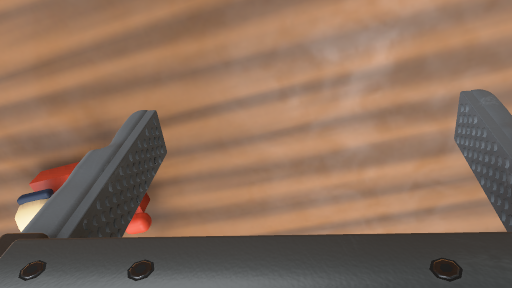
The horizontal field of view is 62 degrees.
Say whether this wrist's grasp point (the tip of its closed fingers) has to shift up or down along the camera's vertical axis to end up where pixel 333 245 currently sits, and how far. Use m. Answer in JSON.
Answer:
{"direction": "down", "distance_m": 0.025}

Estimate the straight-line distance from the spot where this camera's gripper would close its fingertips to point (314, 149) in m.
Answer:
0.160

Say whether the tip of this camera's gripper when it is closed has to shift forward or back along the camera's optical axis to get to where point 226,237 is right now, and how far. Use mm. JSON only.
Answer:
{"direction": "back", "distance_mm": 84}

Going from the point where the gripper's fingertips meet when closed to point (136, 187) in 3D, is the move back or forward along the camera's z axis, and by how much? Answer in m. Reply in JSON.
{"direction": "back", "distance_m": 0.020}

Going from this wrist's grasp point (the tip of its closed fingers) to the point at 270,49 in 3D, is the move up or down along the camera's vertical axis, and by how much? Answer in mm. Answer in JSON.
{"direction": "up", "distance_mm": 55}

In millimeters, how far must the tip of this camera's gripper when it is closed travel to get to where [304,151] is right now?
161

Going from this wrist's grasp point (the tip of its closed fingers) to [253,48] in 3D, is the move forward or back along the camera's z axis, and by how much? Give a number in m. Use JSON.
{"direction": "forward", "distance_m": 0.122}

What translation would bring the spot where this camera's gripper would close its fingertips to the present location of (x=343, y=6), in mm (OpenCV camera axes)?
(37, -78, 103)

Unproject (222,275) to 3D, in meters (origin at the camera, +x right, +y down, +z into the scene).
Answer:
(-0.006, 0.022, 0.071)

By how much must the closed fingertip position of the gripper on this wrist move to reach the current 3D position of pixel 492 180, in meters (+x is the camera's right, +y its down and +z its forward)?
(0.051, 0.018, -0.038)

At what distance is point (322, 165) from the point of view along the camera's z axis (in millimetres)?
327

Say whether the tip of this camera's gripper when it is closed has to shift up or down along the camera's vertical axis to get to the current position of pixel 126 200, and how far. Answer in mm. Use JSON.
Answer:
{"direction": "down", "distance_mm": 26}

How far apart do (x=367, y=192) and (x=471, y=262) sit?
0.899ft

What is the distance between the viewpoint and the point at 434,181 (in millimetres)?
324

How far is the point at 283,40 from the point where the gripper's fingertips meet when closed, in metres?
0.132

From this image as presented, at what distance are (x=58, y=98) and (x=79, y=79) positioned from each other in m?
0.026

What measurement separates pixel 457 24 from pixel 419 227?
6.50 inches

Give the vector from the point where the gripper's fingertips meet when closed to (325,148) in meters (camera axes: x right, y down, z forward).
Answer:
(0.034, 0.011, 0.156)

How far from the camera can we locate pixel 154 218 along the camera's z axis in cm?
37.2

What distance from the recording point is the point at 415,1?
0.852 ft
